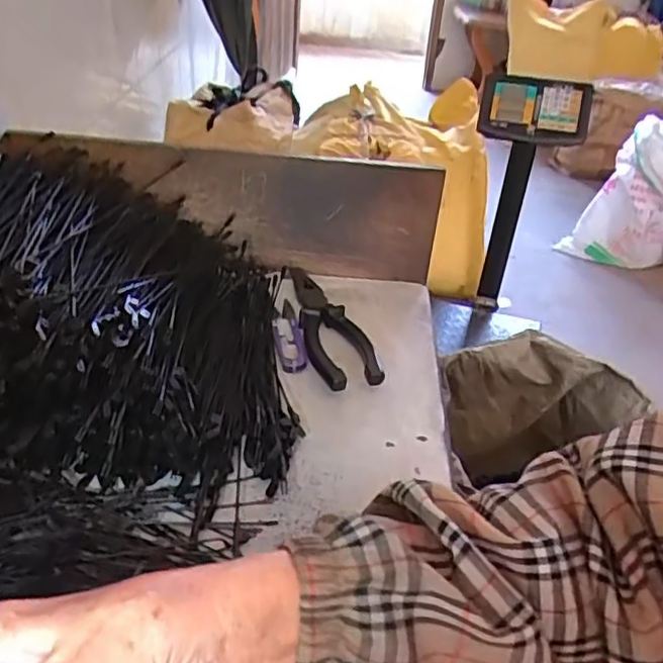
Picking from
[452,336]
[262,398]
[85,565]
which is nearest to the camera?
[85,565]

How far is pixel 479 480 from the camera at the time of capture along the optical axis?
99.0 cm

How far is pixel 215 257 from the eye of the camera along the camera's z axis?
0.60 meters

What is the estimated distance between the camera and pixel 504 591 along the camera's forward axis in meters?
0.27

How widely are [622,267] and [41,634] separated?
2.53 metres

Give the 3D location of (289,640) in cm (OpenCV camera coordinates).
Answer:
(-1.6, 12.0, 25.4)

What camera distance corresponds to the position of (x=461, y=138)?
83.46 inches

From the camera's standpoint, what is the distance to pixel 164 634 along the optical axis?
22.5 cm

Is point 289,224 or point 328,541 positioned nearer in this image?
point 328,541

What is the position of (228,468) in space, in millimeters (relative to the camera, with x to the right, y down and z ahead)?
(-64, 86, 407)

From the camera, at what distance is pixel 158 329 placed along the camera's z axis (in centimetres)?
45.3

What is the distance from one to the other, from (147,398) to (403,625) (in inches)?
8.88

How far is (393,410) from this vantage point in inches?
18.56

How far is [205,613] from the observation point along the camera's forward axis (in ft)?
0.77

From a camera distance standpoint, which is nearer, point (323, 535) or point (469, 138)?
point (323, 535)

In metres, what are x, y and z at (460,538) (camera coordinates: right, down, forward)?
(0.054, 0.086, 0.272)

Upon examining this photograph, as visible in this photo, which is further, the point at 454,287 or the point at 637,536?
the point at 454,287

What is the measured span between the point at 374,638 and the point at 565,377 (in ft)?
2.03

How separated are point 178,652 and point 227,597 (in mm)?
25

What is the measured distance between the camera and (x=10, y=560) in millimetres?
341

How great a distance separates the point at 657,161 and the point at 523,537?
8.233ft

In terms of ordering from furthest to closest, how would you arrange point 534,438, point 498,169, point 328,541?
1. point 498,169
2. point 534,438
3. point 328,541

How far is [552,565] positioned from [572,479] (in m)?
0.05
